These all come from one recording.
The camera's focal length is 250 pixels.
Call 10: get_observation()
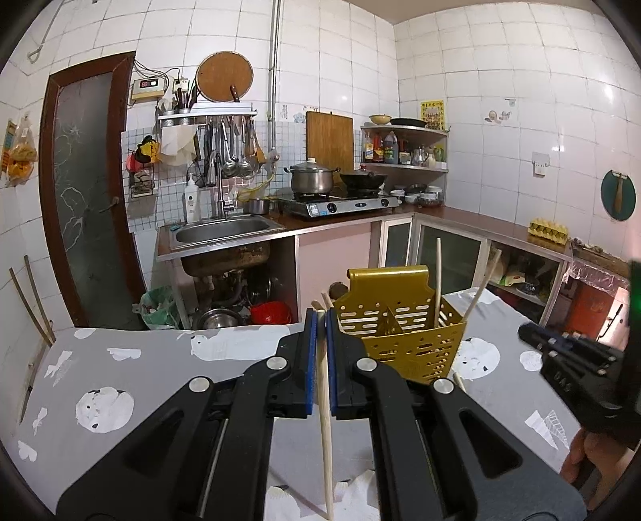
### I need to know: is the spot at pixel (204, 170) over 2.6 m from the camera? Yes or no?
no

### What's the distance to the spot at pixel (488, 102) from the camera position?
1.32 m

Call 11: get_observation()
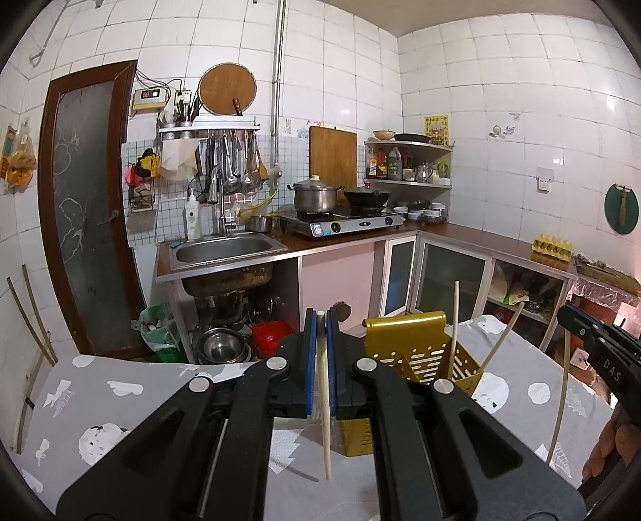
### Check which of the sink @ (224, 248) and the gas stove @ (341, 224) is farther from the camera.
the gas stove

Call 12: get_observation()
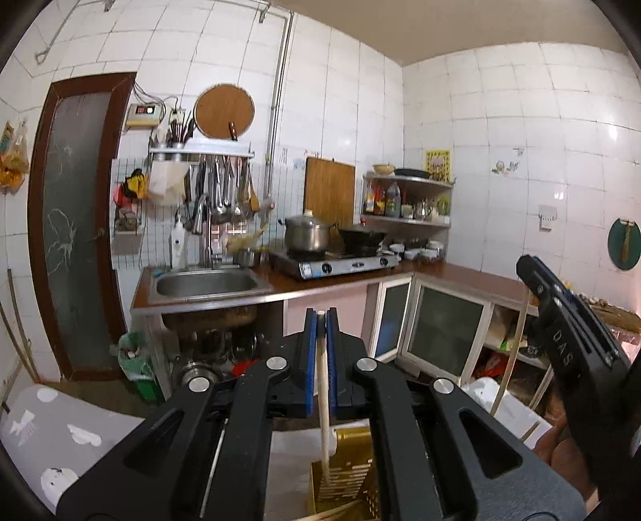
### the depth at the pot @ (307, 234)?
1.23 m

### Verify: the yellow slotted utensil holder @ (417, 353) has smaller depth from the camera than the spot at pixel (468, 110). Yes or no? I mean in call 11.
yes

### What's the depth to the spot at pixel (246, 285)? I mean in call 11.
1.06 m

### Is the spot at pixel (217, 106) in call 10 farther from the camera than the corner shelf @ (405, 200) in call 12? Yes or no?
no

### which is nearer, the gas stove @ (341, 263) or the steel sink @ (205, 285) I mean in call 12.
the steel sink

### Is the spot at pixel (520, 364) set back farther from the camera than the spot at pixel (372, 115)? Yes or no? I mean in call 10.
no

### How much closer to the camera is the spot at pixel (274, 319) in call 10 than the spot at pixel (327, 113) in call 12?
0.29 m

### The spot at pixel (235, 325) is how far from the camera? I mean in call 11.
1.30 m

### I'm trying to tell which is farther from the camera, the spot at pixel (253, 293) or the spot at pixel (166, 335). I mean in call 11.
the spot at pixel (253, 293)

